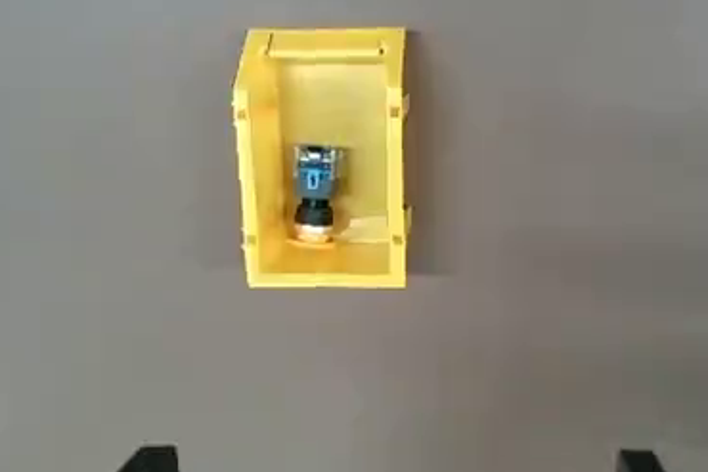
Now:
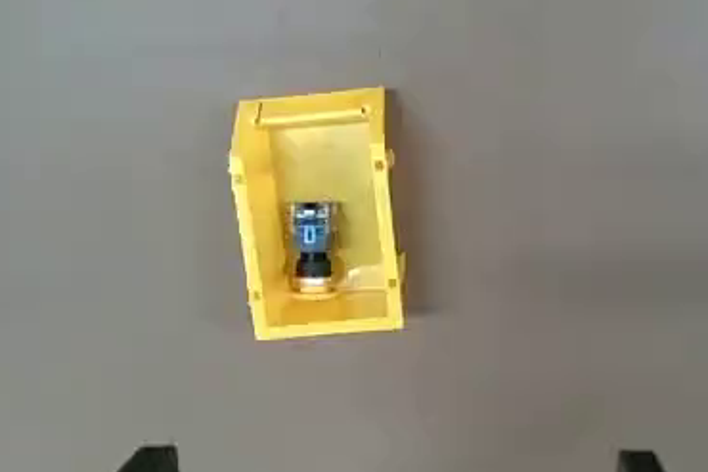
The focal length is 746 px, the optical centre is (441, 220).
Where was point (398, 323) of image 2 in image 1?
[401, 281]
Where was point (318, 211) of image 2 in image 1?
[324, 155]
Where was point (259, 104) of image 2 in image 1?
[269, 34]
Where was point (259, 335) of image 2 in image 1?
[252, 281]
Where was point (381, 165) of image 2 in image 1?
[396, 111]
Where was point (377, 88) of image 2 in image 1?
[398, 29]
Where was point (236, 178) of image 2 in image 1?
[239, 113]
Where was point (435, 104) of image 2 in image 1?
[458, 51]
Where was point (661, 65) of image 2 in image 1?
[703, 31]
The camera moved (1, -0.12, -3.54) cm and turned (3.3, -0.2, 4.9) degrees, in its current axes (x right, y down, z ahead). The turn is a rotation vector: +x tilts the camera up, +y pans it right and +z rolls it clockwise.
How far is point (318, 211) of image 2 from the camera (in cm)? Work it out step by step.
Same point in image 1: (324, 155)
Lens distortion: small
Without the rotation = (324, 155) rotated by (-3.3, 0.2, -4.9) degrees = (324, 208)
Shift in x = 324 - 318 = 6 px, too small to triangulate
Depth by eye ~ 58.0 cm
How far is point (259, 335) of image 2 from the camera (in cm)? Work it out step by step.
Same point in image 1: (252, 281)
Lens distortion: small
Without the rotation = (252, 281) rotated by (-3.3, 0.2, -4.9) degrees = (261, 340)
Shift in y = 340 - 335 = 5 px, too small to triangulate
Depth by eye ~ 55.9 cm
